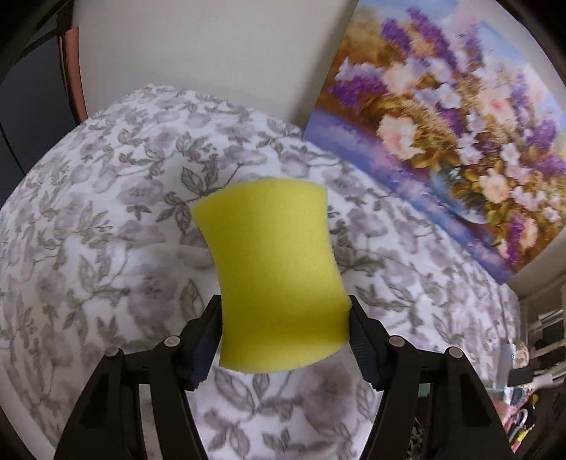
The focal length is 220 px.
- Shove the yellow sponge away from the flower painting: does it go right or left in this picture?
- left
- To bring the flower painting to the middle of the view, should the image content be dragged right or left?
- left
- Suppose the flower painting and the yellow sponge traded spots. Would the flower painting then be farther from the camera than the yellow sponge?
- no
